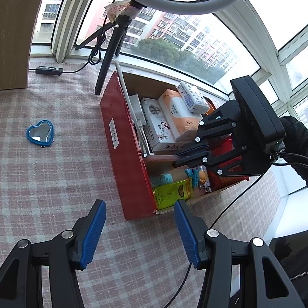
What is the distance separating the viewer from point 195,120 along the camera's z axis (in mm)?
322

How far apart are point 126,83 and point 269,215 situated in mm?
787

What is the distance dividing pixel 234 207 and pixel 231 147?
201 millimetres

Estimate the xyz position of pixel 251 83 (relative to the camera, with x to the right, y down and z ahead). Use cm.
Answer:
(11.0, -7.9, 14.2)

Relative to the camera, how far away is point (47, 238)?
0.160 m

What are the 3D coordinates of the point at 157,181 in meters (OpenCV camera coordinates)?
(0.008, 0.050, 0.293)

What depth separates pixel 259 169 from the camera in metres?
0.186

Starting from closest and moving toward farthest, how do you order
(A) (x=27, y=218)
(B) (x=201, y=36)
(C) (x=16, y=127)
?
(A) (x=27, y=218) → (C) (x=16, y=127) → (B) (x=201, y=36)

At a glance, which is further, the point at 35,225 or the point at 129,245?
the point at 129,245

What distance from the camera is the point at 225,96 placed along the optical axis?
2.677 ft

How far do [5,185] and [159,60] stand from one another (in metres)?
0.584

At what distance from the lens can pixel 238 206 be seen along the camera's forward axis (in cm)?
43.4

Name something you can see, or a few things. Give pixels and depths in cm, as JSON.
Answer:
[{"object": "red box", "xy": [126, 151], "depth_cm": 22.5}, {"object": "flat brown card", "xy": [159, 160], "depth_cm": 21.9}]

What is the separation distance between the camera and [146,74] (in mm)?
476

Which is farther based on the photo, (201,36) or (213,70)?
(213,70)

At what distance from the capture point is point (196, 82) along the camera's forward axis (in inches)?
25.72

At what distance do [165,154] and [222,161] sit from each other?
16.2 cm

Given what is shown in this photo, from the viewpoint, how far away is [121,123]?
0.763ft
